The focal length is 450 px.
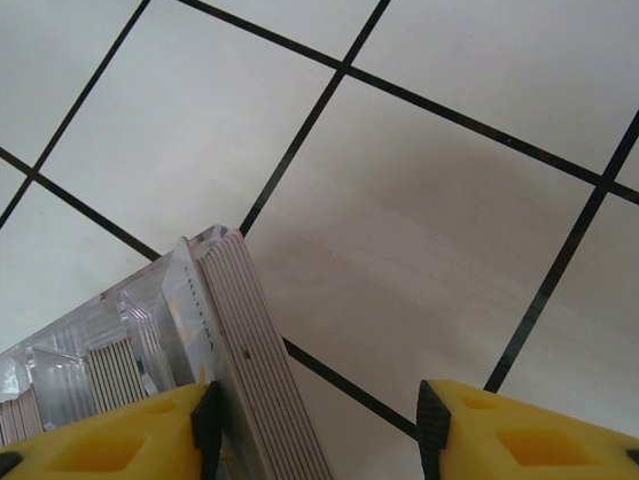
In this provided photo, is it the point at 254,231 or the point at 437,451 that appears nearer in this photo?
the point at 437,451

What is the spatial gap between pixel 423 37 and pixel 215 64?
8.4 cm

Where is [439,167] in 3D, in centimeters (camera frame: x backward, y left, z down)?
(-16.0, -4.2, -2.6)

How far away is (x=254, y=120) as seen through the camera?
0.584 ft

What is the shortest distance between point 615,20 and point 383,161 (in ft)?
0.31

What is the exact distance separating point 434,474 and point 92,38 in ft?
0.72

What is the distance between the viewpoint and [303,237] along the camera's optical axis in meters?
0.17

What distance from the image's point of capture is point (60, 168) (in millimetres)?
192

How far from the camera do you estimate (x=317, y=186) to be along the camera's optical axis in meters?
0.17

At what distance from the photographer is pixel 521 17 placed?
165 millimetres

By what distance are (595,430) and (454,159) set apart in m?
0.11

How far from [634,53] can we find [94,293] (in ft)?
0.70

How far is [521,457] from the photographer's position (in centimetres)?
7.1

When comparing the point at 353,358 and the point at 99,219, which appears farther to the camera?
the point at 99,219

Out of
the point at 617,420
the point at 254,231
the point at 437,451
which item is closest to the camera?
the point at 437,451

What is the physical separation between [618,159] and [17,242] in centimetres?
23.2

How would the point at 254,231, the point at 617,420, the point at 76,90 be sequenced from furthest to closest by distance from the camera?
1. the point at 76,90
2. the point at 254,231
3. the point at 617,420

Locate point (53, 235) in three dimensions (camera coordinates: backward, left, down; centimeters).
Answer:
(-18.6, 11.1, -0.2)

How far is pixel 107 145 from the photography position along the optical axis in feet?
0.62

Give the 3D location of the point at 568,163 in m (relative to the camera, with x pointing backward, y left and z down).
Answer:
(-0.152, -0.083, -0.025)

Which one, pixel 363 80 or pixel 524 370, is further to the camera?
pixel 363 80

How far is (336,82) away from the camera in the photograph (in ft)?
0.57

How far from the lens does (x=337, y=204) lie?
0.17 m
